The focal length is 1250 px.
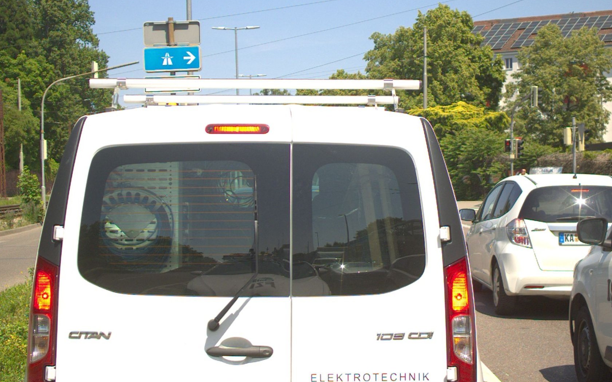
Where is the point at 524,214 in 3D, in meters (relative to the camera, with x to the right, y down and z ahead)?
(2.29, 0.25, 13.04)

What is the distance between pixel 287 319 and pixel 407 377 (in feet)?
1.59

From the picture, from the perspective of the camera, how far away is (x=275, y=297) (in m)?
4.32

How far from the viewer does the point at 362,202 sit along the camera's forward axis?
4975 millimetres

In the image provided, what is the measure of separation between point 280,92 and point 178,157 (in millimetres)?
486

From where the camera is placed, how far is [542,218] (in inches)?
514

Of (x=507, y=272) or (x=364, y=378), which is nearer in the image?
(x=364, y=378)

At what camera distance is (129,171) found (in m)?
4.52

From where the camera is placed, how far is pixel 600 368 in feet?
28.7

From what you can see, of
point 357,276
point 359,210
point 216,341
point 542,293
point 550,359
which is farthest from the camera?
point 542,293

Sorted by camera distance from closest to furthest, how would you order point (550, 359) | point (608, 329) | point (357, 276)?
point (357, 276) → point (608, 329) → point (550, 359)

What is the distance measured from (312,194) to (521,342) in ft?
24.2

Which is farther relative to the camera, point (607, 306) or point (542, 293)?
point (542, 293)

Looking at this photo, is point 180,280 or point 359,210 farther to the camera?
point 359,210

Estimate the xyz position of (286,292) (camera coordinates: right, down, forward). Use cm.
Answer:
(-7, 35, 434)

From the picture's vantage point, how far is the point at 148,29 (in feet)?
84.6

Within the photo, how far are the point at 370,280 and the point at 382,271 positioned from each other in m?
0.24

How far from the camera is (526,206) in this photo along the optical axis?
13.1 metres

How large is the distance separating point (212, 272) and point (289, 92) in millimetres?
862

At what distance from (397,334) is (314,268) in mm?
391

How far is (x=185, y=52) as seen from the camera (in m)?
26.2

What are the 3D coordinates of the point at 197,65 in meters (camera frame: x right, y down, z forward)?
(-2.29, -2.62, 26.26)

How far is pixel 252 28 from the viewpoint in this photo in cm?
6039
